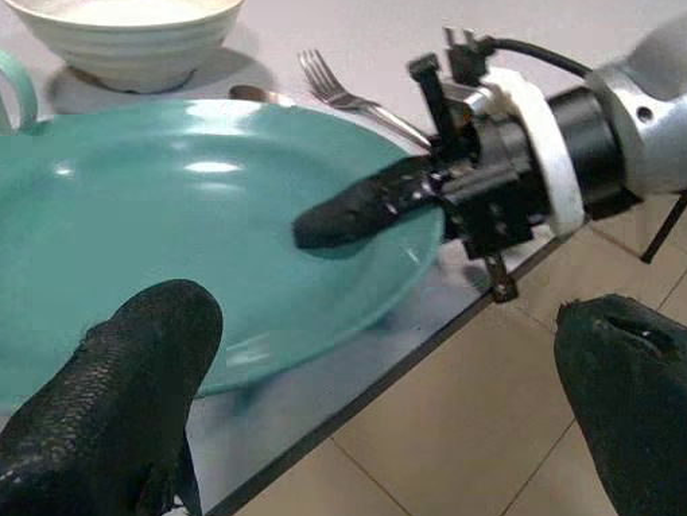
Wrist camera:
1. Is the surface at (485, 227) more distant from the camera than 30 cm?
Nope
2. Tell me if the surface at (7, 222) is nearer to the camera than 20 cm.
Nope
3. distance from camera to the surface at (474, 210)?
The surface at (474, 210) sits about 21.1 cm away.
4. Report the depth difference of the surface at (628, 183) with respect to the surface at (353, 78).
-19.6 cm, approximately.
